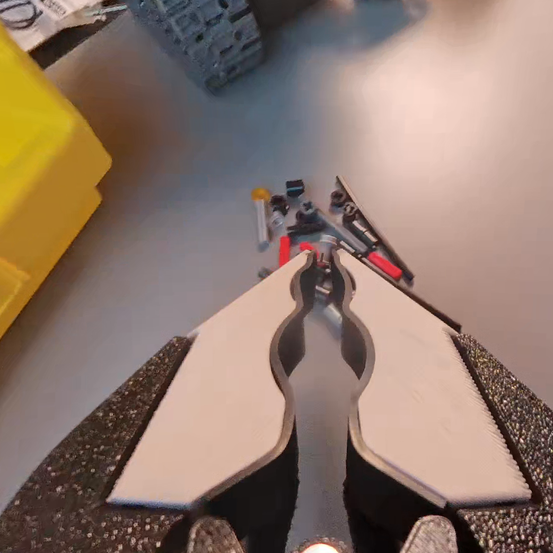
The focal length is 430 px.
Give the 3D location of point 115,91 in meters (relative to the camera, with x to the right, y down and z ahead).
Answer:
(-0.092, -0.107, 0.273)

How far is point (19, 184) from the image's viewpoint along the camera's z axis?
0.580 ft

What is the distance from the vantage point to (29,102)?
7.35 inches

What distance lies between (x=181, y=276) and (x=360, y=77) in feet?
0.481

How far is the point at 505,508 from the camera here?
57 mm

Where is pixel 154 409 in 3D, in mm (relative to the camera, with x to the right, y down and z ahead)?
(-22, 25, 81)

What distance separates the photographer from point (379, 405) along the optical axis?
76mm

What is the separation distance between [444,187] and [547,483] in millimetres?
160

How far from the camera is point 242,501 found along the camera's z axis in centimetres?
6.6

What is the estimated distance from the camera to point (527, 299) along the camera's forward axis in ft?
0.537

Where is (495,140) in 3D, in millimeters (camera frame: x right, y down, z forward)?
(109, -67, 203)

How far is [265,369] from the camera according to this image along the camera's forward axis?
0.087 metres

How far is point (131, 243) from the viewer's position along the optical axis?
0.219 m

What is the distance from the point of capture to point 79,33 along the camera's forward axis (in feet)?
1.011
